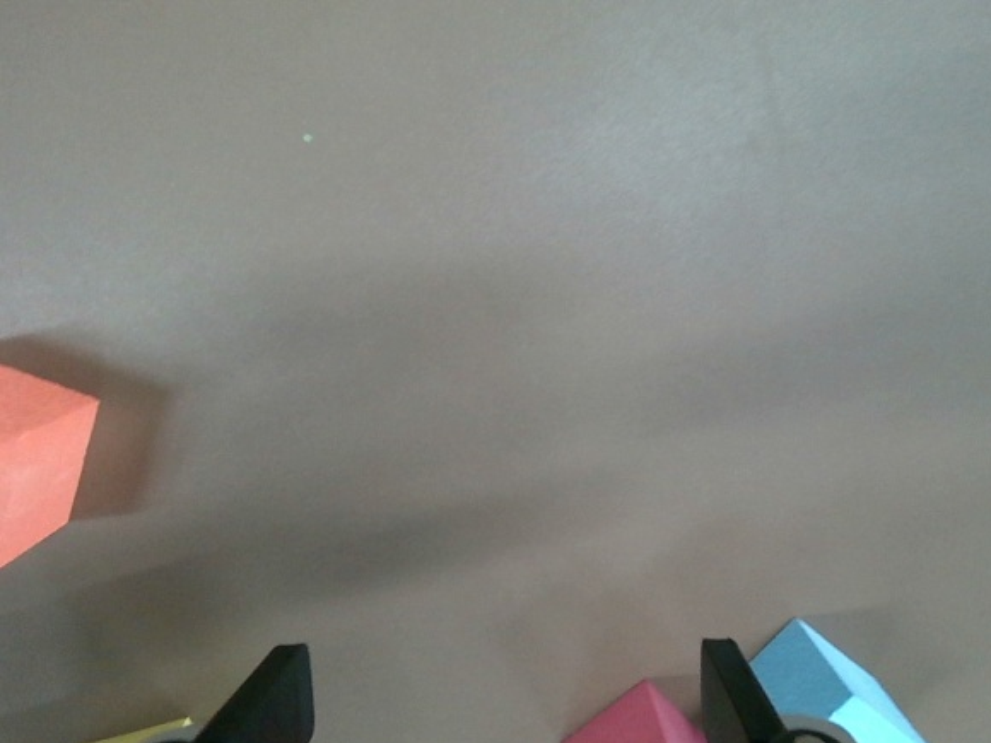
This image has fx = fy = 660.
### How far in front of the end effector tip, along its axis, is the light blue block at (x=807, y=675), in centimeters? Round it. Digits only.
13

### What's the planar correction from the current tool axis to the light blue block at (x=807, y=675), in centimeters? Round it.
13 right; 8 down

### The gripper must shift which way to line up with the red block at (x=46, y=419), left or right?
left

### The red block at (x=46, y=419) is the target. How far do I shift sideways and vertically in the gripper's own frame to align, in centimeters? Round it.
18 left; 5 up

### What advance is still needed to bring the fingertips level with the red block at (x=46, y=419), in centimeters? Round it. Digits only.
10

